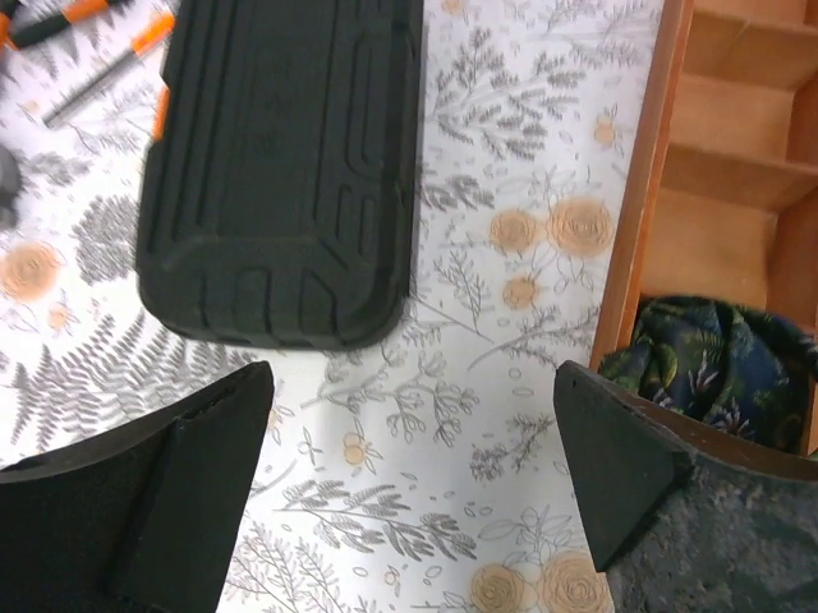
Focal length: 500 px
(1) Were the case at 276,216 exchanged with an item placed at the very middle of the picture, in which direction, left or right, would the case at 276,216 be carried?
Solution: Right
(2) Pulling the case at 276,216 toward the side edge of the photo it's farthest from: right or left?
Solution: Right
